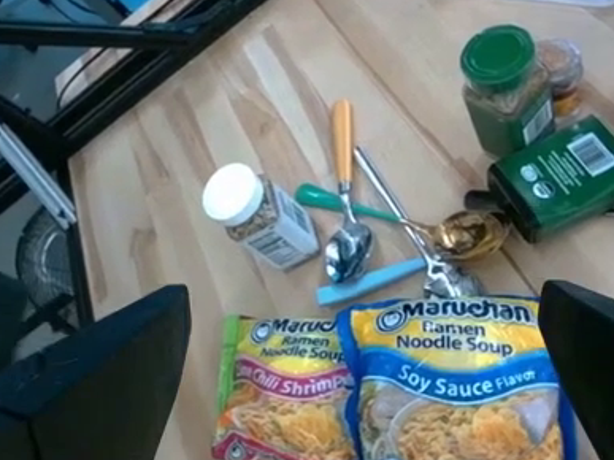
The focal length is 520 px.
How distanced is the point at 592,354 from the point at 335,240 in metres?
0.33

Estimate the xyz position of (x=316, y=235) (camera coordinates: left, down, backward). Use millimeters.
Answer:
(-9, 5, -446)

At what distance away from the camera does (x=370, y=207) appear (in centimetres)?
43.2

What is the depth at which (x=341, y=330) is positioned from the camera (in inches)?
13.50

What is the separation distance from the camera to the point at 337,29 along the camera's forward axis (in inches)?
21.33

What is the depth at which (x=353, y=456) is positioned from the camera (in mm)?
309

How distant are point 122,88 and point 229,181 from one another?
366mm

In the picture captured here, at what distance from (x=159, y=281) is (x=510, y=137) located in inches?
13.74

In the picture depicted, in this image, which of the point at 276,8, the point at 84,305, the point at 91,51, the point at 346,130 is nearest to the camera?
the point at 346,130

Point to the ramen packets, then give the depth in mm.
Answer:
(451, 378), 298 mm

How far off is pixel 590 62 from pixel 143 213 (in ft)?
1.48

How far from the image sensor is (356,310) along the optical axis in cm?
35.2

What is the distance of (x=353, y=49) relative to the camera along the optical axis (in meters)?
0.52

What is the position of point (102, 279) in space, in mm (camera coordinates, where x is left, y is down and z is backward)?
(216, 53, -557)

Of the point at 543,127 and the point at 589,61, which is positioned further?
the point at 589,61

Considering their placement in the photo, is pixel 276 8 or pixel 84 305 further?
pixel 276 8

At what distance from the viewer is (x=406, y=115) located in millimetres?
454

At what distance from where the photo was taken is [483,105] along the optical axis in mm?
329
